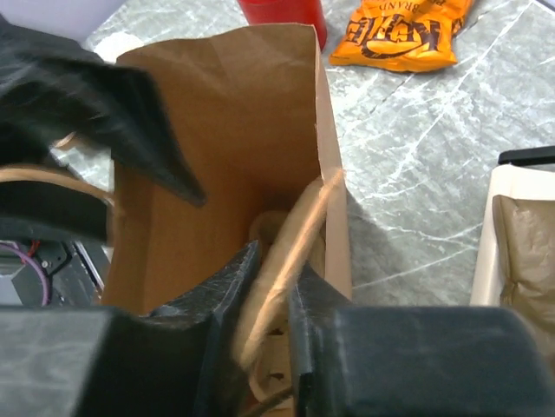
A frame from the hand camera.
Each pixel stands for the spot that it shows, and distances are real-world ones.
Any idea how far the spot at pixel (506, 147) is from the spot at pixel (150, 323)? A rough figure will do.
around 49 centimeters
Find the distance between the spot at pixel (258, 43) and the camera. A rough figure will do.
around 18 centimeters
How far off is the spot at pixel (506, 147) from whoever took this picture? A rough figure will do.
around 42 centimeters
